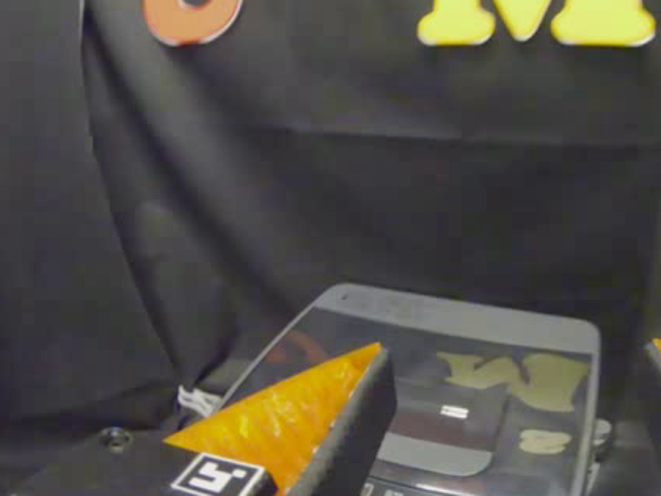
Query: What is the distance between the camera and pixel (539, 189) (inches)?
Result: In this image, the depth of pixel (539, 189) is roughly 16.6 in.
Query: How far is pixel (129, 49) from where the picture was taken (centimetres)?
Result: The distance between the lens and pixel (129, 49) is 55.7 cm.
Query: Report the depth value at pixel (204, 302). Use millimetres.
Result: The distance between the lens and pixel (204, 302) is 696 mm.
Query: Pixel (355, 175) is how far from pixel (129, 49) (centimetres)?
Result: Going straight from pixel (129, 49) to pixel (355, 175) covers 35.2 cm.
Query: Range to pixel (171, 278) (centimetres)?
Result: The depth of pixel (171, 278) is 70.0 cm.
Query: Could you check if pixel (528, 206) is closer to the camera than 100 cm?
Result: Yes.
